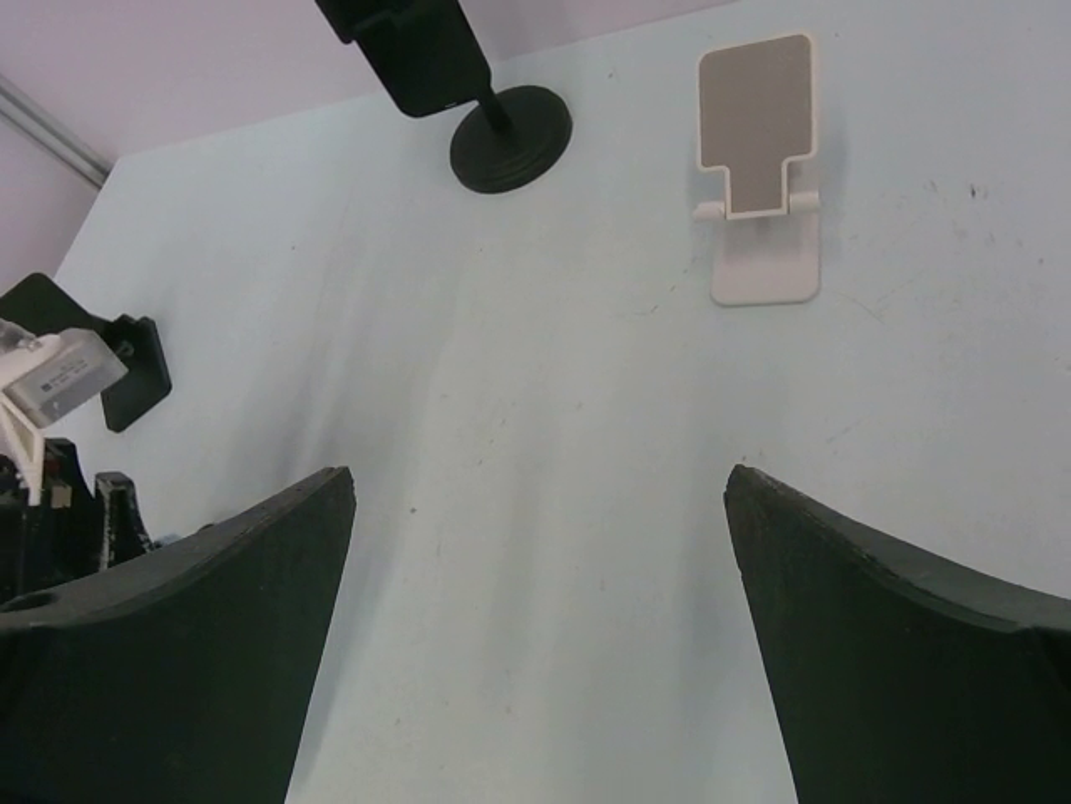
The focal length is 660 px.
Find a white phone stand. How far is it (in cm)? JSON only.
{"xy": [757, 87], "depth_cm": 35.9}
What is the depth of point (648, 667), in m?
0.35
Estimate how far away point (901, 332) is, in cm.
37.8
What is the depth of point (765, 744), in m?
0.32
